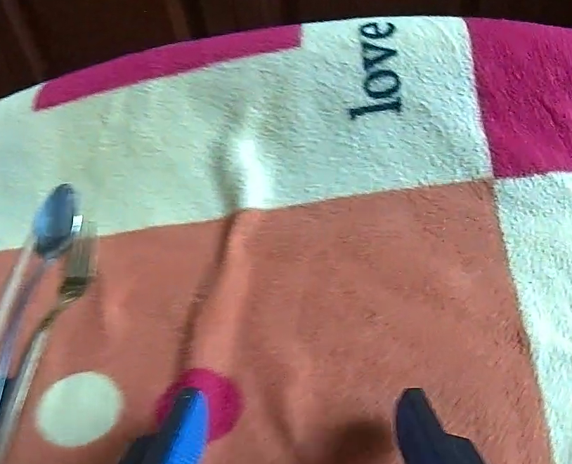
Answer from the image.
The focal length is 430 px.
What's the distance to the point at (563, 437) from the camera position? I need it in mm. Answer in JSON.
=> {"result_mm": 108}
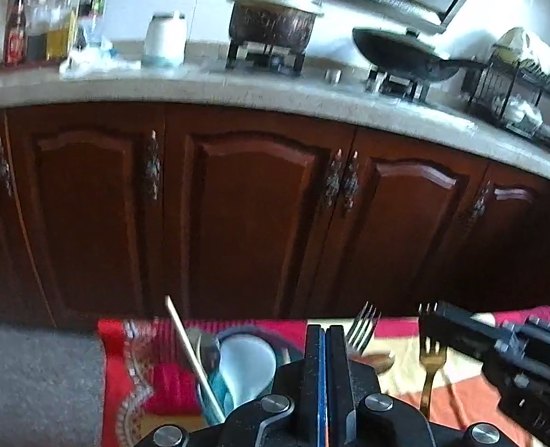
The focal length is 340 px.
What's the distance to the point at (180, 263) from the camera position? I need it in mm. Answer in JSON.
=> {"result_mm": 857}
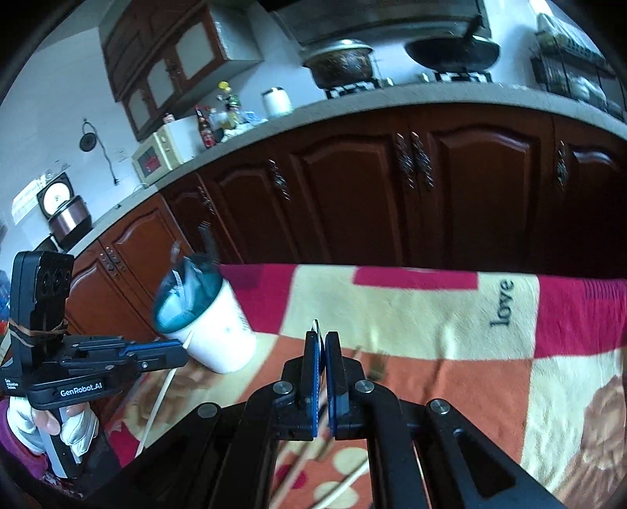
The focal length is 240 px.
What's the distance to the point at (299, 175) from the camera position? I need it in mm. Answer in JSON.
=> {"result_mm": 700}
